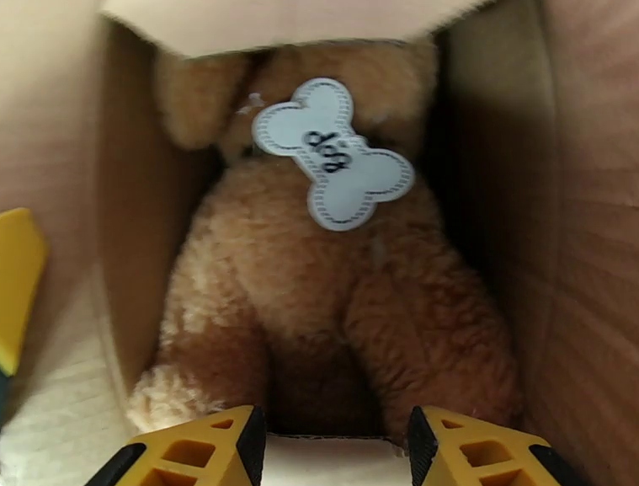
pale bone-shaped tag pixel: (332, 155)
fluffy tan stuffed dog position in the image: (324, 290)
